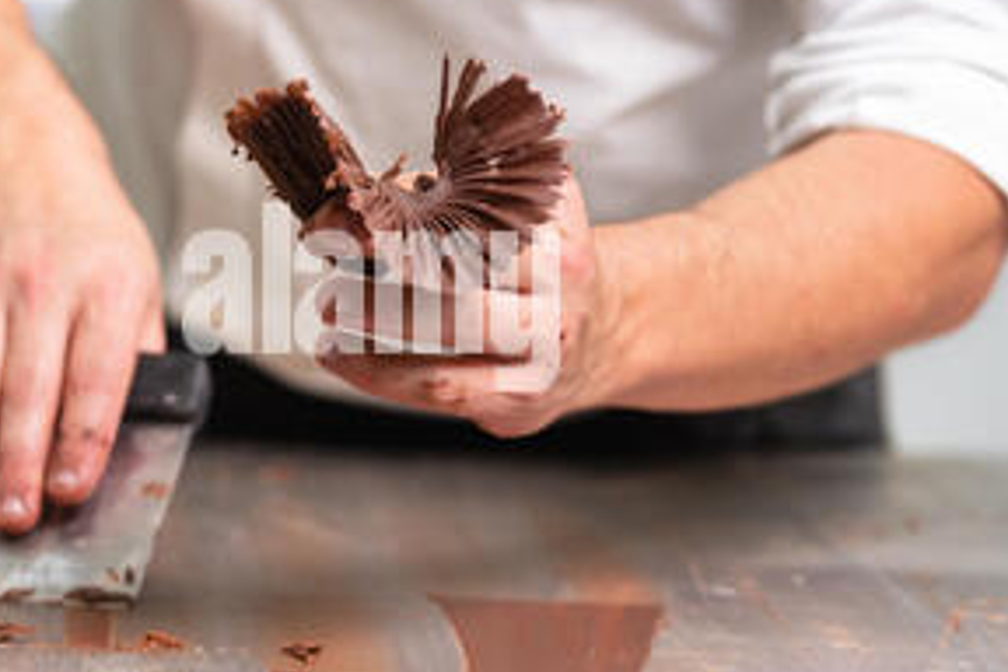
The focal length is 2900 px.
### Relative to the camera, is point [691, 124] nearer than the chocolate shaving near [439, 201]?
No

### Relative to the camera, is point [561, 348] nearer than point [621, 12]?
Yes

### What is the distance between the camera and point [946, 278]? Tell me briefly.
The camera is separated from point [946, 278] by 127 centimeters.

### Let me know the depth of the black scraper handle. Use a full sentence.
The black scraper handle has a depth from the camera of 122 centimeters.

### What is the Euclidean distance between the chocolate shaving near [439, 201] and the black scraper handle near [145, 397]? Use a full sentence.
The direct distance between the chocolate shaving near [439, 201] and the black scraper handle near [145, 397] works out to 25 centimeters.

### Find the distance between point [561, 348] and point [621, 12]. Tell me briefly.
The 3D distance between point [561, 348] and point [621, 12] comes to 33 centimeters.

